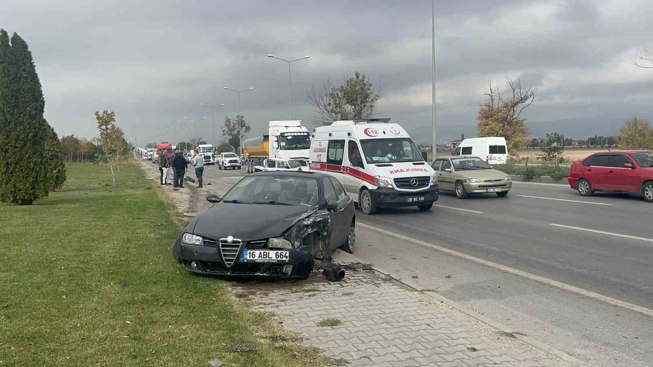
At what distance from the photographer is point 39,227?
1079cm

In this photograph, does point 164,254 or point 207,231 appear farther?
point 164,254

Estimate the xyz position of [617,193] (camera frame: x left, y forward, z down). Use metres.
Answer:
(-9.81, 18.23, 0.32)

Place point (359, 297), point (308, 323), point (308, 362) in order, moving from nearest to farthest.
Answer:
point (308, 362), point (308, 323), point (359, 297)

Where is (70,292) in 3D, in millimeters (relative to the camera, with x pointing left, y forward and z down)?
(2742, 5785, 1165)

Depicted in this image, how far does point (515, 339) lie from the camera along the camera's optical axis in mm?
4797

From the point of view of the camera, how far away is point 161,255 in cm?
801

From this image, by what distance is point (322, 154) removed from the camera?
17.4 meters

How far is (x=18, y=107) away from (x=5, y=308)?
40.8 feet

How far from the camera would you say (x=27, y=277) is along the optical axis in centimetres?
635

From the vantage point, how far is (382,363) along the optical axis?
13.7 ft

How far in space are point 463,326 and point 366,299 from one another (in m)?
1.24

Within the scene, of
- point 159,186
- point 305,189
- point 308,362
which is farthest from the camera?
point 159,186

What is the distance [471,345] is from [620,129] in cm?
7789

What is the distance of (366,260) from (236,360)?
4.76 m

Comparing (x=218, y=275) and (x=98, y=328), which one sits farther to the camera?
(x=218, y=275)

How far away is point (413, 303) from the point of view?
5.91 m

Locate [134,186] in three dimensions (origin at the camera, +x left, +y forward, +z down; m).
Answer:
(9.50, 26.73, 0.13)

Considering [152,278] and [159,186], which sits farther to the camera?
[159,186]

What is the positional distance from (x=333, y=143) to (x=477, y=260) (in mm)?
8640

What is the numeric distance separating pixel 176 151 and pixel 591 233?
1929 cm

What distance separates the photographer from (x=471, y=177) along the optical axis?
18.0 meters

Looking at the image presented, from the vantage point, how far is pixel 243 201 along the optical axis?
26.0 feet
